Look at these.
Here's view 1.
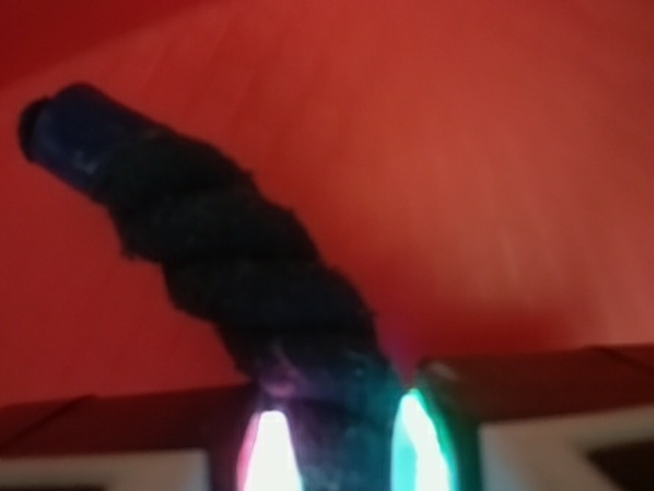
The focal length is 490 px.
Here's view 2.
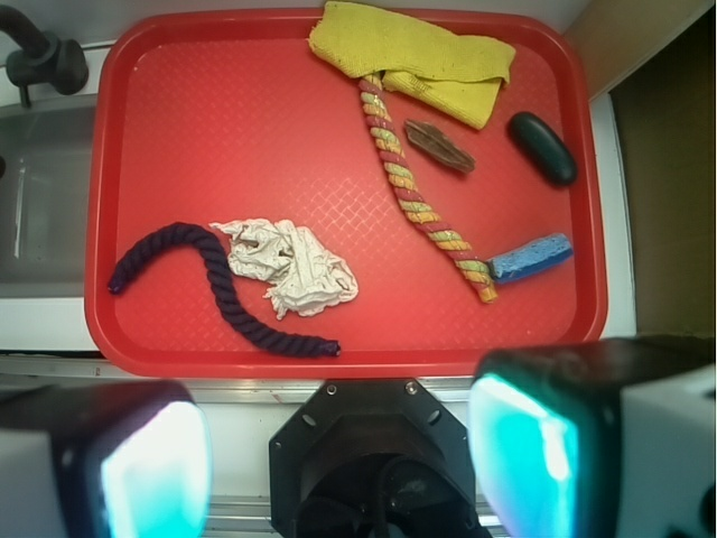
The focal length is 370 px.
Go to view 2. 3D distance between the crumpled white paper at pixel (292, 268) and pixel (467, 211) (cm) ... 14.3
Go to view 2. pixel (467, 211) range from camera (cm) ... 28.9
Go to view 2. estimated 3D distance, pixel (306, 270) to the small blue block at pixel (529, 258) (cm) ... 16.7
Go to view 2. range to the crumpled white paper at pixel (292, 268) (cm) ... 26.8
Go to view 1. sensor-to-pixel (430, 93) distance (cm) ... 8.4
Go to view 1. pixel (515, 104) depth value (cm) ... 8.3
